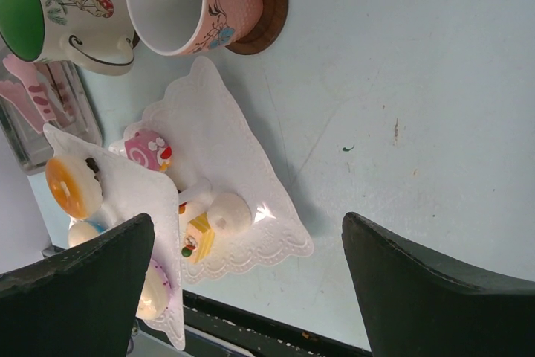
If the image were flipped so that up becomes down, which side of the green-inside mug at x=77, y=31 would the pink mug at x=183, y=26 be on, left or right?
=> Right
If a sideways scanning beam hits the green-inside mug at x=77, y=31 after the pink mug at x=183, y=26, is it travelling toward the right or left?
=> Left
